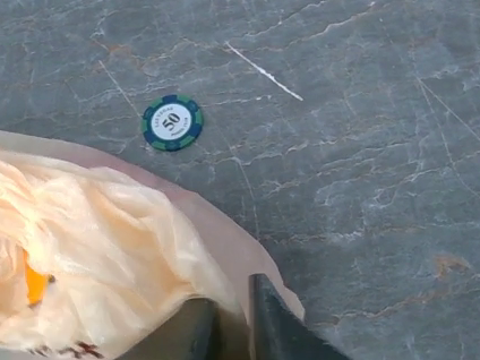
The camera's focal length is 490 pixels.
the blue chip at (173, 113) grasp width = 0.040 m
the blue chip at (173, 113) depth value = 0.317 m
